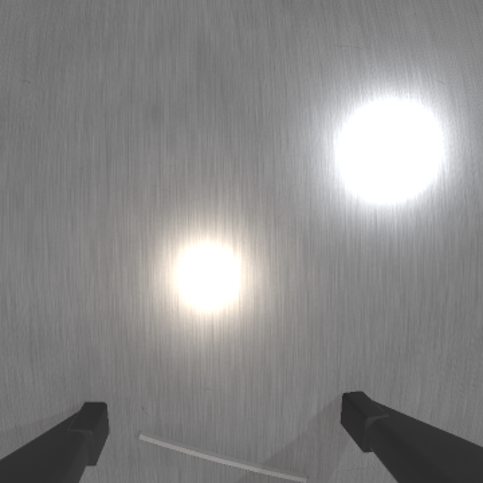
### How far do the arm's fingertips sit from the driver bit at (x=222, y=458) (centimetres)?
Around 1.5 centimetres.

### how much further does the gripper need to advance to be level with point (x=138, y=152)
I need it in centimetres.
Around 0.6 centimetres.

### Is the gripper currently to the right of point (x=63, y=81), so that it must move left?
Yes.

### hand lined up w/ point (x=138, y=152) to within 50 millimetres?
No.

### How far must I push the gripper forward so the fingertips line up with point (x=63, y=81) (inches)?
Around 0.3 inches.

